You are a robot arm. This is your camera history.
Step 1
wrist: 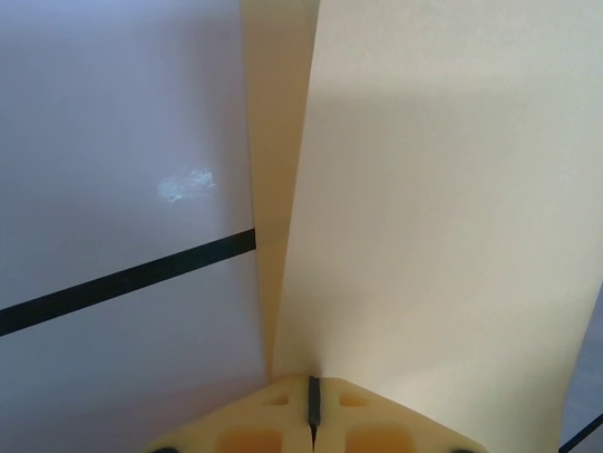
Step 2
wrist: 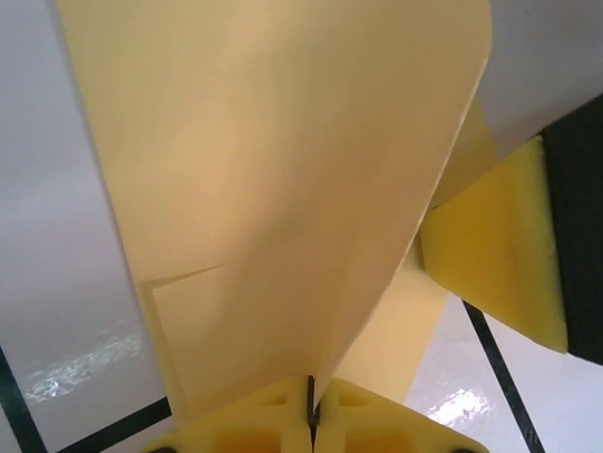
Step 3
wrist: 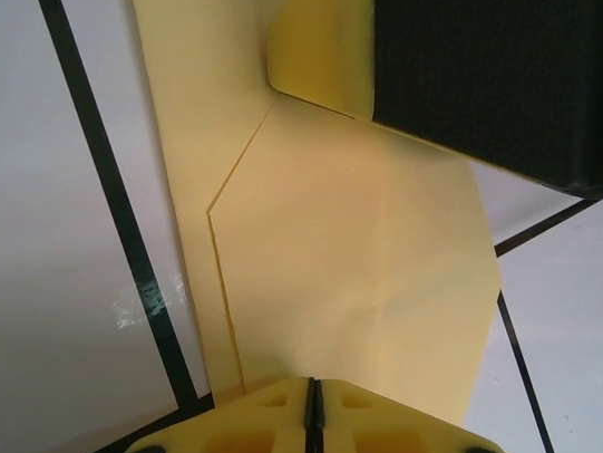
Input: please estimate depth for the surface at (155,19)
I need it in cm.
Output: 9.6
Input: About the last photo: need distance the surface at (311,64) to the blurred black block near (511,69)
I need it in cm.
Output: 3.7
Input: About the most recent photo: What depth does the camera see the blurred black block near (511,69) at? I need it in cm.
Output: 6.3
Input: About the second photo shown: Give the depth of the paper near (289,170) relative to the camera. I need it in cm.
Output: 10.5
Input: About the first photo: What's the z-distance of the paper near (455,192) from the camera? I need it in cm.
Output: 9.9
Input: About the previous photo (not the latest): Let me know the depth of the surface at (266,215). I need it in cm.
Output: 10.3
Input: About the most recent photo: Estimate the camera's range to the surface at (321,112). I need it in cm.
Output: 11.4
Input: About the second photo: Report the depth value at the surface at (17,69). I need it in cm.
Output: 9.4
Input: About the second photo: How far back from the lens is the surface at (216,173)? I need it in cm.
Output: 10.1
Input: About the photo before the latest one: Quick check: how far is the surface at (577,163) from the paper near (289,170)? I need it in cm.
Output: 6.0
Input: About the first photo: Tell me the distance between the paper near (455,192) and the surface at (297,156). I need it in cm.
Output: 3.9
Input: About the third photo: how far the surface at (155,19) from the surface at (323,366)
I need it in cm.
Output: 8.5
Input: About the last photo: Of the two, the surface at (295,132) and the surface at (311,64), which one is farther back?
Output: surface at (295,132)
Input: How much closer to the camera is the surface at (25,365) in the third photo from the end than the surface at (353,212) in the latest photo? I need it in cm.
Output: 4.4
